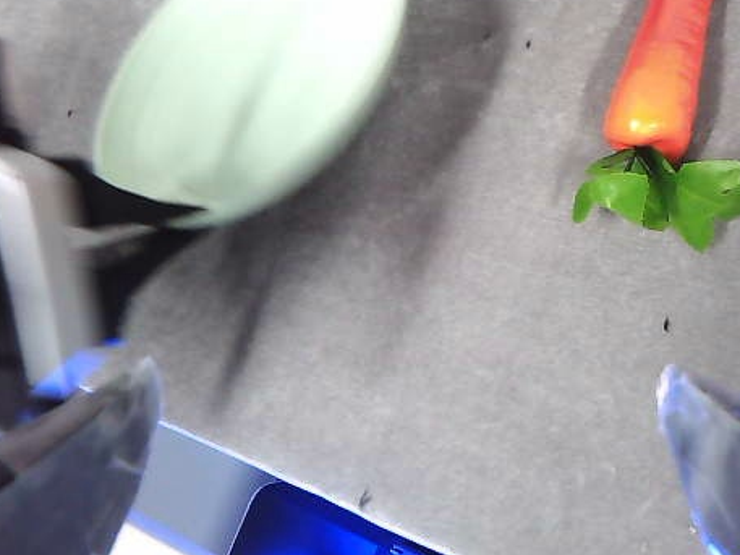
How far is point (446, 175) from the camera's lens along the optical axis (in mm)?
384

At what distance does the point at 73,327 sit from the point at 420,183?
7.48 inches

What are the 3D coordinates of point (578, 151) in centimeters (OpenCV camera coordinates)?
(10.5, -6.4, 36.1)

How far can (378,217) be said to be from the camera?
392 millimetres

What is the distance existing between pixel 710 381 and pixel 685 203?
7.9 centimetres

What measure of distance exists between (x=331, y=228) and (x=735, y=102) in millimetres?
214

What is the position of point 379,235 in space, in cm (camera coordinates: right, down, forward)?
(0.5, -2.3, 38.9)

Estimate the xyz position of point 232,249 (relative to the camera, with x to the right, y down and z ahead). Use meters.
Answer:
(-0.078, -0.016, 0.421)

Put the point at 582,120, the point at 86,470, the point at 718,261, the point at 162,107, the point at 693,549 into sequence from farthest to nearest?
the point at 162,107 > the point at 582,120 > the point at 718,261 > the point at 693,549 > the point at 86,470

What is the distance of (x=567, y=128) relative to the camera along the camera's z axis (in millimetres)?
366

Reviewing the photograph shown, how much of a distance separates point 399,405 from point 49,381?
0.160m

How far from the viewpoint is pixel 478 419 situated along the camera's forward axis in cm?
34.8

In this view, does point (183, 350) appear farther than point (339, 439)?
Yes

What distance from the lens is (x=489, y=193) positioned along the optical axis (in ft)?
1.222

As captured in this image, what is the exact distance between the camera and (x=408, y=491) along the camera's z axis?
351 millimetres

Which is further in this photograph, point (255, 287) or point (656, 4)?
point (255, 287)

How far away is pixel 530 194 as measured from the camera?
0.365 metres

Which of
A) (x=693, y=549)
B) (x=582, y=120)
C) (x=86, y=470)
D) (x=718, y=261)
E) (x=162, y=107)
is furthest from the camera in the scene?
(x=162, y=107)

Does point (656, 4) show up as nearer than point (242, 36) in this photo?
Yes

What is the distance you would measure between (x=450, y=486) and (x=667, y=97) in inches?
8.00

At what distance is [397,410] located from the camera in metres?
0.363

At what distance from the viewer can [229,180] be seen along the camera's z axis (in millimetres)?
378
